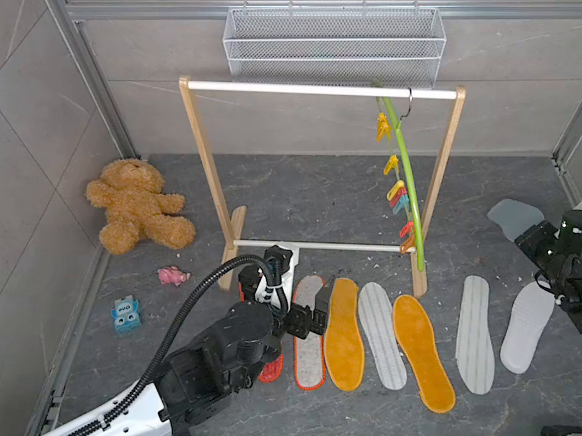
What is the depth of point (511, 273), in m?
1.008
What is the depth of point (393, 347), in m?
0.893
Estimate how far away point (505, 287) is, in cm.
98.5
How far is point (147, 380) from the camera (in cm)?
49.9
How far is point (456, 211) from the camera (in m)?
1.118
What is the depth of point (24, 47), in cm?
83.0
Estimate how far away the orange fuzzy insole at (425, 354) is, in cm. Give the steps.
Real span ≈ 23.5 cm
Opposite edges: (399, 296), (451, 412)
Apparent span = √((451 − 399)² + (412 − 296)²) = 127 px
Focal length ≈ 450 px
Distance = focal length × real span / apparent span = 450 × 23.5 / 127 = 83.3 cm
